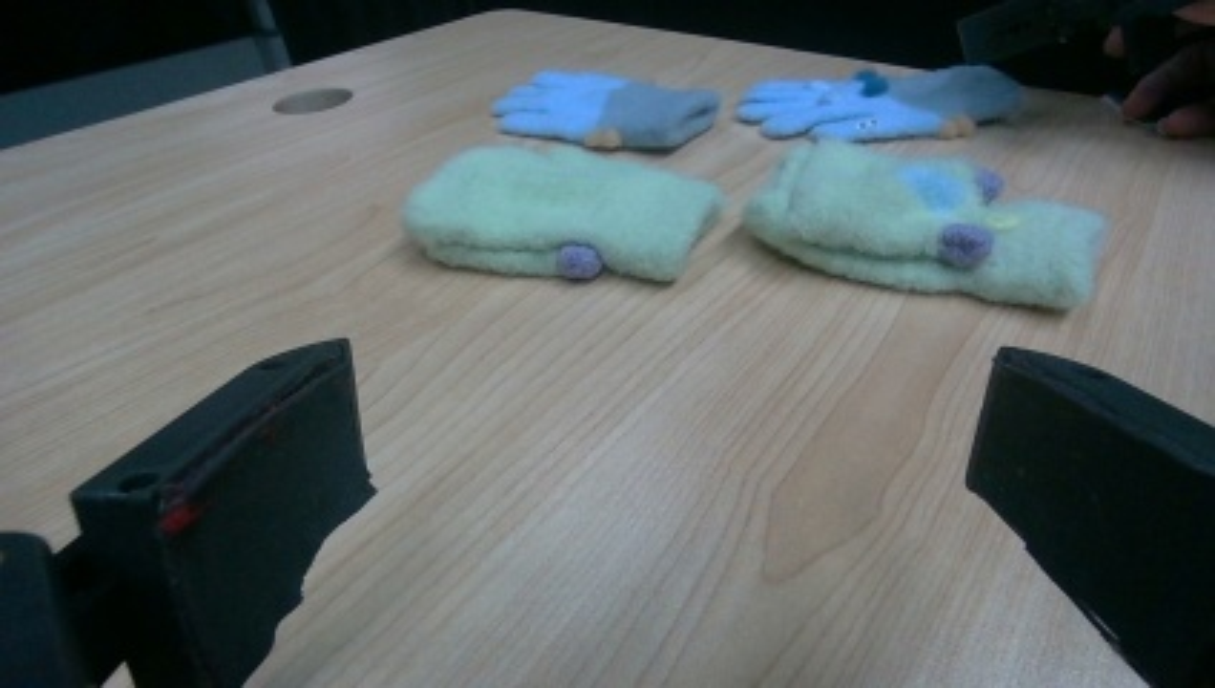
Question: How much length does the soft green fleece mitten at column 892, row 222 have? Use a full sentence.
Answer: Physically, the soft green fleece mitten at column 892, row 222 is about 113 mm in length.

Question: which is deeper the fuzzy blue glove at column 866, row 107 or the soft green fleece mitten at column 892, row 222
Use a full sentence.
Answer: Of the two, the fuzzy blue glove at column 866, row 107 and the soft green fleece mitten at column 892, row 222, the farther is the fuzzy blue glove.

